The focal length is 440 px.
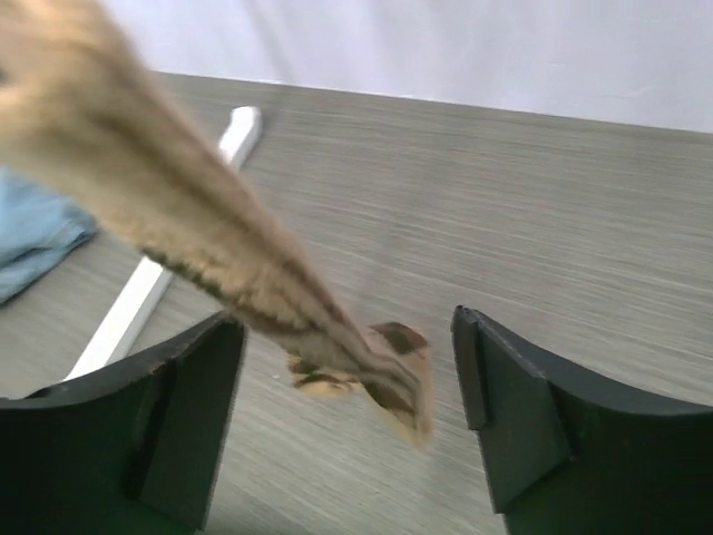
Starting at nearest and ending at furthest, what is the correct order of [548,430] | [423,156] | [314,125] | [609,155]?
[548,430] < [609,155] < [423,156] < [314,125]

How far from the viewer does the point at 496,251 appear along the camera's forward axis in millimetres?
371

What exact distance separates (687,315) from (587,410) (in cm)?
30.9

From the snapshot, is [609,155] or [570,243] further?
[609,155]

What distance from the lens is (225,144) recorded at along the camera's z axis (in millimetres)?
515

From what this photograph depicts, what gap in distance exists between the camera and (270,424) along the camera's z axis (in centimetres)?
36.0

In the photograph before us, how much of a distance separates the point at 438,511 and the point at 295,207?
30.8 centimetres

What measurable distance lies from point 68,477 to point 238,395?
33.5 cm

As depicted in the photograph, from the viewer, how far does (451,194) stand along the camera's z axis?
0.41m

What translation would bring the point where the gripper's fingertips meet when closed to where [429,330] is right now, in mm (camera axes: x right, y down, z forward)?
(61, 34, 206)

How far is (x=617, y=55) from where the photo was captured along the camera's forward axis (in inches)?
13.54

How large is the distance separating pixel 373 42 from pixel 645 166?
0.922 ft

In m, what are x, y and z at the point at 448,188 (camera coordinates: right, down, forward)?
(0.086, -0.074, 0.416)

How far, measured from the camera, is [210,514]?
339mm

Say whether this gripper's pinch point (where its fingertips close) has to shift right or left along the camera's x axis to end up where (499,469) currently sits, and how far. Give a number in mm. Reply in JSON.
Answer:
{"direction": "right", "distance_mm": 38}

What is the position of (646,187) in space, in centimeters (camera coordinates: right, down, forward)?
(23.9, -6.5, 35.7)

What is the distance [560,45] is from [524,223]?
0.15 meters

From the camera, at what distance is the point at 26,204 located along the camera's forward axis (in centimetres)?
51.1

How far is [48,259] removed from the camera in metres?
0.53

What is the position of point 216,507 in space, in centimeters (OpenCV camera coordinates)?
(-11.1, 18.9, 34.0)

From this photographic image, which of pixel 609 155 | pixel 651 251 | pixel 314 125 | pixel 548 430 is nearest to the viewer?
pixel 548 430

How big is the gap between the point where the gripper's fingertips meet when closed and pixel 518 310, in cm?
23.3

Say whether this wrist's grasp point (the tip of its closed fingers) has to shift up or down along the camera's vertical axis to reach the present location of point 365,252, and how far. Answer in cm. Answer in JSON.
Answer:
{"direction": "up", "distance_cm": 3.2}

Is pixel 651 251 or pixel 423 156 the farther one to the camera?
pixel 423 156

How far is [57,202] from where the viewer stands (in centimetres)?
52.8

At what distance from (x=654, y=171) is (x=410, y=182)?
0.21 metres

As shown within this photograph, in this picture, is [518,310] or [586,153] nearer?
[518,310]
